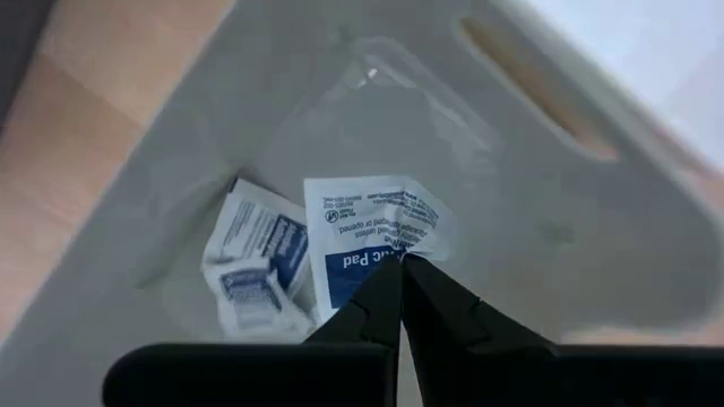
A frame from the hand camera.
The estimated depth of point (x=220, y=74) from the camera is 154 mm.
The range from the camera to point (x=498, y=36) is 143 mm.
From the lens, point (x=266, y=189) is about 163 mm away.
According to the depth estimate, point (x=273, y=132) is 158 mm from the camera.
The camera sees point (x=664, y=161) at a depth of 153 mm.
